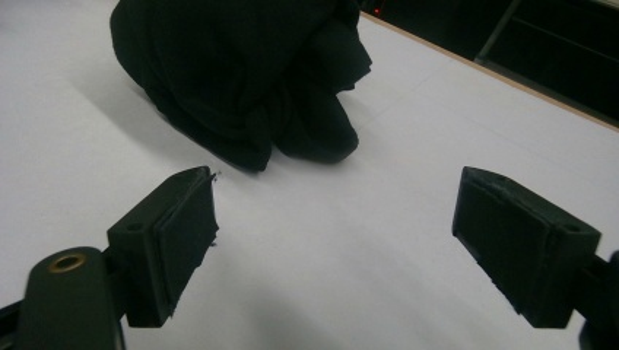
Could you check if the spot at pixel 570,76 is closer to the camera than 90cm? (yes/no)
no
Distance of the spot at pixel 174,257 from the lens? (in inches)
2.8in
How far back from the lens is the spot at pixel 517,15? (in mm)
1368mm
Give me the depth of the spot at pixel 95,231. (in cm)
13.3cm
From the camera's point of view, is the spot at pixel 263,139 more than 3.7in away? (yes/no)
yes
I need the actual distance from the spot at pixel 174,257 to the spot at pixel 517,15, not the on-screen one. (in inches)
69.0in
